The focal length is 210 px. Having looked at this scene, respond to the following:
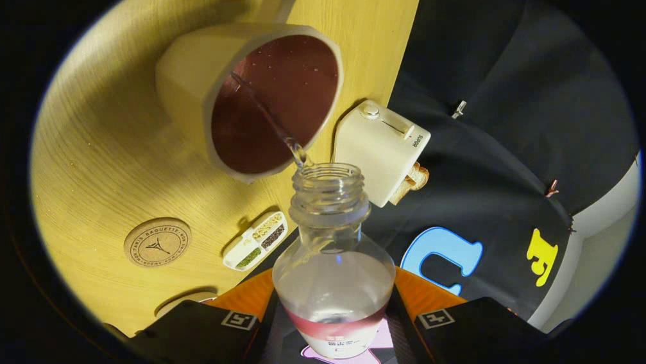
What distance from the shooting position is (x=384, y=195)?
0.425m

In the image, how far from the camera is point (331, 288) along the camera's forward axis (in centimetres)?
8.6

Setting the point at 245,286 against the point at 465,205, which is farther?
the point at 465,205

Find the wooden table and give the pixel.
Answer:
(102, 130)

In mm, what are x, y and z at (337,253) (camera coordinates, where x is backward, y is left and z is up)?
(-91, -6, -37)

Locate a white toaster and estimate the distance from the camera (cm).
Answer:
(382, 149), 34.6 cm

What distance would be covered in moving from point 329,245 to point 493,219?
0.910 meters

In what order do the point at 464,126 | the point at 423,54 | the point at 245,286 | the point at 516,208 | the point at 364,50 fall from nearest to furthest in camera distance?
the point at 245,286 < the point at 364,50 < the point at 516,208 < the point at 423,54 < the point at 464,126

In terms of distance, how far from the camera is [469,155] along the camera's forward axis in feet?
2.682

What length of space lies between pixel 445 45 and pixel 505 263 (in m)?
1.163

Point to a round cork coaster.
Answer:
[158,242]

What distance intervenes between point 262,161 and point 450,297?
4.91 inches

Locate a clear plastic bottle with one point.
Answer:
[333, 265]

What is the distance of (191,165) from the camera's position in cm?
17.4

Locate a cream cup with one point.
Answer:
(272, 106)

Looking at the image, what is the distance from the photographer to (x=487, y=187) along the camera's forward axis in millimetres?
727

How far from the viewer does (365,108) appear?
1.239ft

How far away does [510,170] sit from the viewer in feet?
2.538

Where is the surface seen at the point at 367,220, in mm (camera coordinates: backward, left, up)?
(-664, -143, -145)

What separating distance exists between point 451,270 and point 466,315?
697 mm

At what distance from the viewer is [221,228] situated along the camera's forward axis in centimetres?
27.6

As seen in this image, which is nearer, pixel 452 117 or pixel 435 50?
pixel 435 50
